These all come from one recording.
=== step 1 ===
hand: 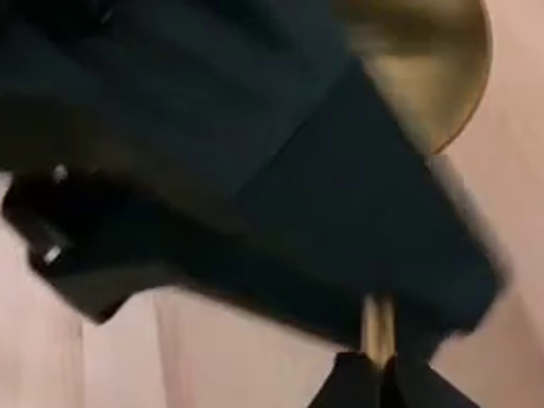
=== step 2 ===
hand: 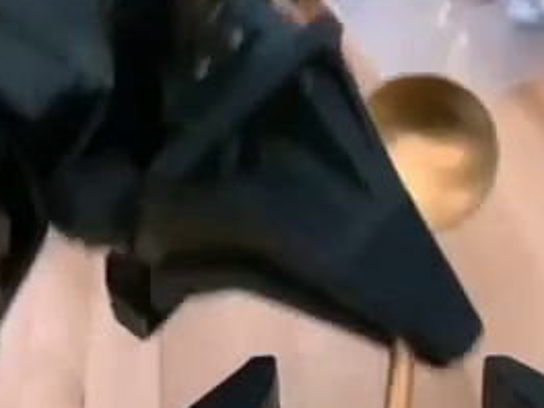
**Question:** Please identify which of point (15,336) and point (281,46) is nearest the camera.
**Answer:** point (281,46)

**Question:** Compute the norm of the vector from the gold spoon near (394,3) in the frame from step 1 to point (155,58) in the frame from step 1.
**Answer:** approx. 51 mm

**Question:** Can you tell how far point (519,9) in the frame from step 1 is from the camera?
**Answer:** approx. 241 mm

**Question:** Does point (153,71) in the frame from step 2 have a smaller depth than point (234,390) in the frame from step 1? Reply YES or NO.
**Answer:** YES

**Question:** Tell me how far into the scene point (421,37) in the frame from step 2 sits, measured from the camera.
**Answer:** approx. 371 mm

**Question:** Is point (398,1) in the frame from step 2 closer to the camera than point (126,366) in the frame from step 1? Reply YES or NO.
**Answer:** NO

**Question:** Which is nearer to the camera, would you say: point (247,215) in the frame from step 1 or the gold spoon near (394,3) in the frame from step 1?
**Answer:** point (247,215) in the frame from step 1

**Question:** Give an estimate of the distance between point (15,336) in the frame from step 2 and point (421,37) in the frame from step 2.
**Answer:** approx. 292 mm

